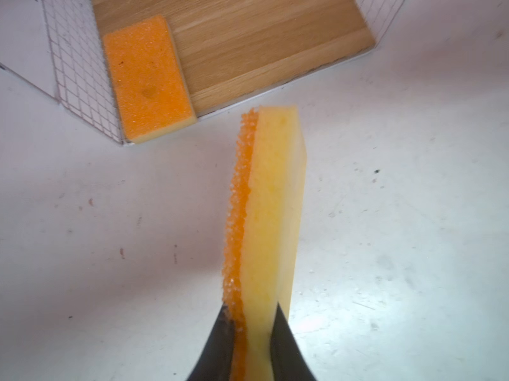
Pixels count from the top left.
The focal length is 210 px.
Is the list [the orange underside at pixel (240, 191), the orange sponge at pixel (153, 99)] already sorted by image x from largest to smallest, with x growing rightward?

yes

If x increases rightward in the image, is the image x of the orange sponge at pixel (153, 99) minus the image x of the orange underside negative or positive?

negative

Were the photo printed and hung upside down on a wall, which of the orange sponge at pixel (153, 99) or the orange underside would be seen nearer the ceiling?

the orange underside

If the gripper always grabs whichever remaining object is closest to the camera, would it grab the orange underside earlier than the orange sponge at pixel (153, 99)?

yes

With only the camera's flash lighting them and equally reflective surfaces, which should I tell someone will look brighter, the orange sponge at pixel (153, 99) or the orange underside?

the orange underside

